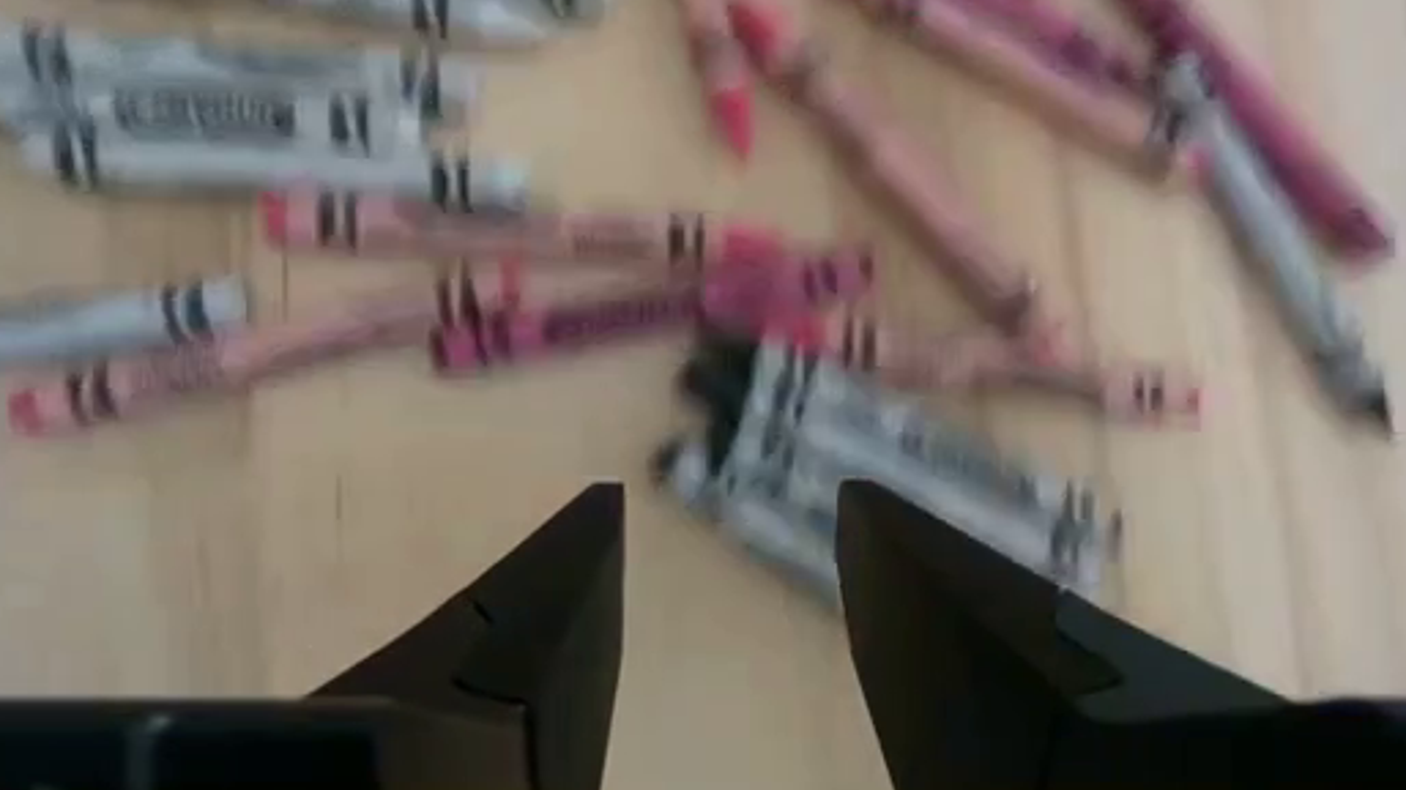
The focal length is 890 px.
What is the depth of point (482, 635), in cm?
6.6
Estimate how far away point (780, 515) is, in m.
0.157
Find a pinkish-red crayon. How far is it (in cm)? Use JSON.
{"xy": [1328, 195], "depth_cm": 18.4}
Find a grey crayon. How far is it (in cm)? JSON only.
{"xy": [1248, 195], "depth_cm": 18.1}
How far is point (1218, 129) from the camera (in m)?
0.180
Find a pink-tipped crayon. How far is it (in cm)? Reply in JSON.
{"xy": [124, 386], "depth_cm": 14.6}
